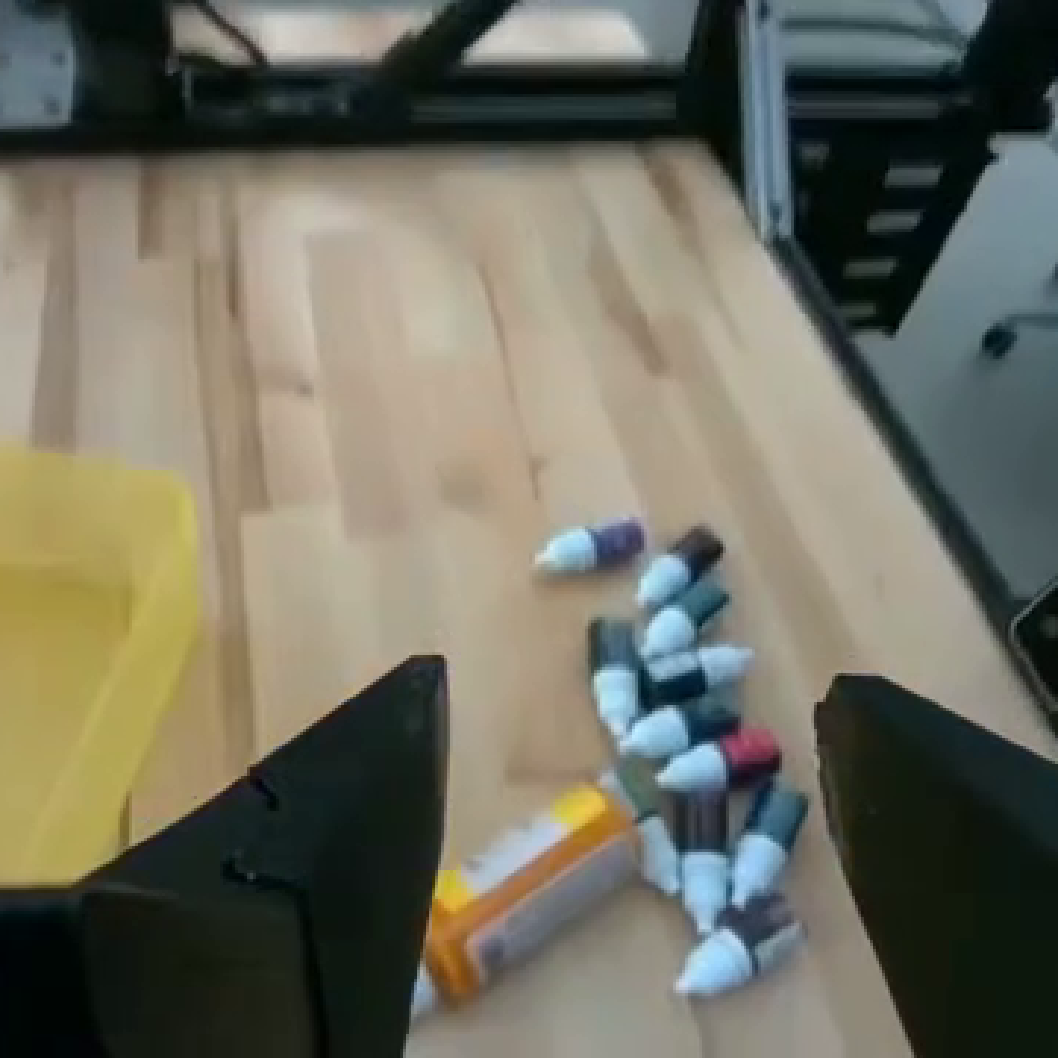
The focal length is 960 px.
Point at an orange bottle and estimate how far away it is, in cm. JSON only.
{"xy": [553, 868], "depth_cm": 30.4}
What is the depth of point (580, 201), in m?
0.585
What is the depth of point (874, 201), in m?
0.712
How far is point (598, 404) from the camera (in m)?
0.481
